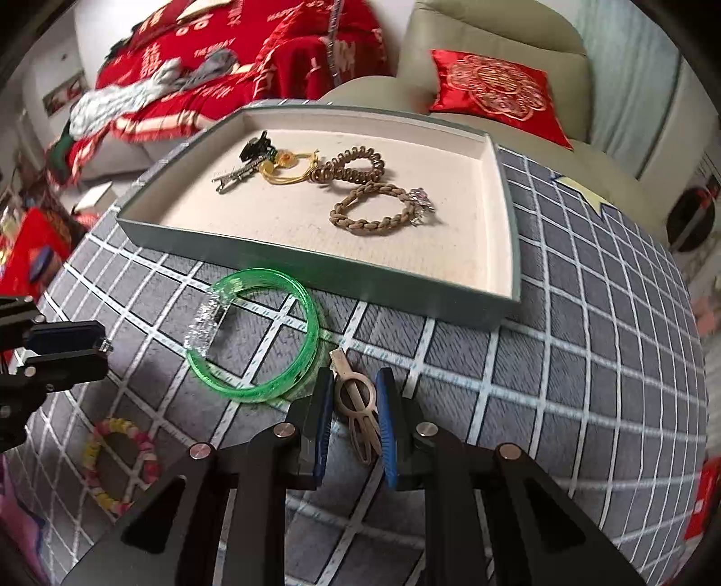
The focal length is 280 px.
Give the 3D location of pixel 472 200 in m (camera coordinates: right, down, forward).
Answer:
(0.099, -0.089, 0.204)

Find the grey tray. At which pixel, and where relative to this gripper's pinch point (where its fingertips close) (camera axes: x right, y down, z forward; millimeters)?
(316,266), offset (-20, -57, 9)

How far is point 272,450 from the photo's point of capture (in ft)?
0.226

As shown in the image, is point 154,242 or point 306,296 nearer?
point 306,296

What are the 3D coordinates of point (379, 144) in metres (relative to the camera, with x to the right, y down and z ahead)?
(0.027, -0.167, 0.248)

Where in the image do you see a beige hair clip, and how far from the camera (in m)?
[356, 397], 0.126 m

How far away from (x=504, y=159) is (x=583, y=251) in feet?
0.478

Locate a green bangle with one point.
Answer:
(311, 329)

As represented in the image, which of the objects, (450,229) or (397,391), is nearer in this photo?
(397,391)

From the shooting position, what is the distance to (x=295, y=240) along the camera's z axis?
176 mm

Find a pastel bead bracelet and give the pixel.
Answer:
[117, 425]

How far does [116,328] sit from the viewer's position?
14.7 centimetres

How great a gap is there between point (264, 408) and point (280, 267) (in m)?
0.075

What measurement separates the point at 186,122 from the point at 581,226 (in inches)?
47.66

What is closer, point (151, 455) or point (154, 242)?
point (151, 455)

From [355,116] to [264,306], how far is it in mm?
227

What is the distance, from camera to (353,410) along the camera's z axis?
0.124 metres

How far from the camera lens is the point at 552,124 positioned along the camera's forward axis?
0.497m

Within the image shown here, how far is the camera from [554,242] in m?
0.187

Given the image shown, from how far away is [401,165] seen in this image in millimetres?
226

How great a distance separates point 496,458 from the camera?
0.213 ft
